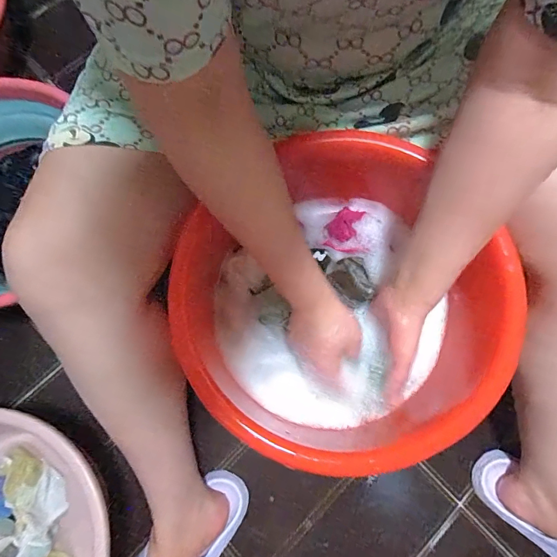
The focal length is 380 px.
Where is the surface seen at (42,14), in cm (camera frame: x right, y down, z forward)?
(-48.9, -54.7, 79.7)

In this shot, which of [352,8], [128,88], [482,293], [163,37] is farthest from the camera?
[482,293]

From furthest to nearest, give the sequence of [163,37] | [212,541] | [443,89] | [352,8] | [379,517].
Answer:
1. [379,517]
2. [212,541]
3. [443,89]
4. [352,8]
5. [163,37]

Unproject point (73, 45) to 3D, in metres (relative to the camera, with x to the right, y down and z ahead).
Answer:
(-0.465, -0.529, 0.871)

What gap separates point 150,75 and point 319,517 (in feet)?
2.103

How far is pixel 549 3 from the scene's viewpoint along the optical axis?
9.72 inches

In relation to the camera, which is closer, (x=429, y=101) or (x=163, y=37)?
(x=163, y=37)

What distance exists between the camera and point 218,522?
21.91 inches

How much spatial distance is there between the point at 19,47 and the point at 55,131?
563 mm

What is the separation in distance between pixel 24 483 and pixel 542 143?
29.47 inches

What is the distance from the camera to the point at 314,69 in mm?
406

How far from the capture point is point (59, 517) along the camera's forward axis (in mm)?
562

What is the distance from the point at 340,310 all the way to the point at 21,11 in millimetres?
861

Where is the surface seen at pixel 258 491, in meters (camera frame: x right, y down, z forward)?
(-0.032, 0.342, 0.617)

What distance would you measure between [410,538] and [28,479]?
1.916 ft

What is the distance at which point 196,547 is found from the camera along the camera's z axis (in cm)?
53.4

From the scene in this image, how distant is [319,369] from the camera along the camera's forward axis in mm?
437

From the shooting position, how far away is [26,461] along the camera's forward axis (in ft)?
1.865

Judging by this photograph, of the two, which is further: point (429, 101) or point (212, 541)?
point (212, 541)

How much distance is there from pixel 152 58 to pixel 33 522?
2.066 ft

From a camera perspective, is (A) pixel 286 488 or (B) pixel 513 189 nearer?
(B) pixel 513 189

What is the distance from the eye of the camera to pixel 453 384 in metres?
0.473

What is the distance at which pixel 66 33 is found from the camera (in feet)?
2.799
